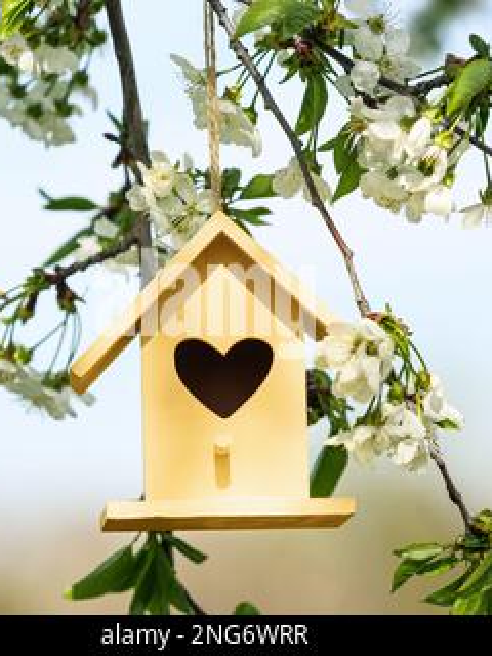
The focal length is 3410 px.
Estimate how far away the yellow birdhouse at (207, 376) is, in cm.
128.0
